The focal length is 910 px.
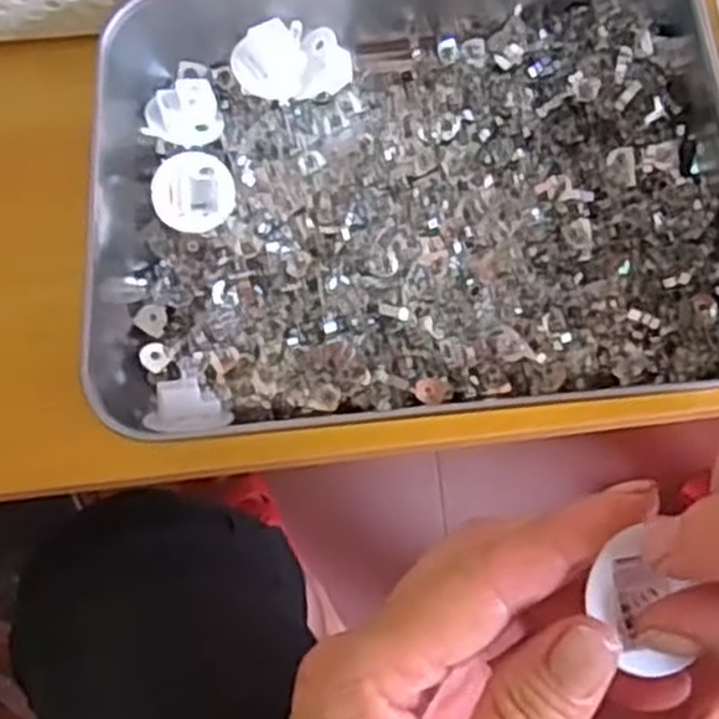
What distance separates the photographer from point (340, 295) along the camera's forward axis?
1.230ft

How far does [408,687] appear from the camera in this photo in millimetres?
202

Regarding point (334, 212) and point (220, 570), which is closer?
point (334, 212)

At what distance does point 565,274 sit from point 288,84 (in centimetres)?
14.7

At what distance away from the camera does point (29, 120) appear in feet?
1.47

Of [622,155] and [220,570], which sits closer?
[622,155]

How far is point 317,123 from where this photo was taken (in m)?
0.41

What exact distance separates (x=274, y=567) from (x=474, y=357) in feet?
0.63

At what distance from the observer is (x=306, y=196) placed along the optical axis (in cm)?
39.9

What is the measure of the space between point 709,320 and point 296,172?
0.19 metres

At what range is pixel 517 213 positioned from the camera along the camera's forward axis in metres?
0.38

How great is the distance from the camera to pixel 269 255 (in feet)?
1.27

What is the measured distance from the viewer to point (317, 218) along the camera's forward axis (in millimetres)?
394

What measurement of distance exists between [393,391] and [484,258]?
0.230 ft

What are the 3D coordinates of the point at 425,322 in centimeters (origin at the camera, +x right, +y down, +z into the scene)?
(2.8, -1.6, 36.7)

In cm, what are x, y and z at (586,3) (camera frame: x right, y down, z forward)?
(10.5, -16.4, 39.9)

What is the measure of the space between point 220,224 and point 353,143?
0.229 feet

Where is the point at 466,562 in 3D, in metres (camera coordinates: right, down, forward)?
(0.025, 0.045, 0.206)

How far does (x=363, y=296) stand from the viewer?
37.3 centimetres
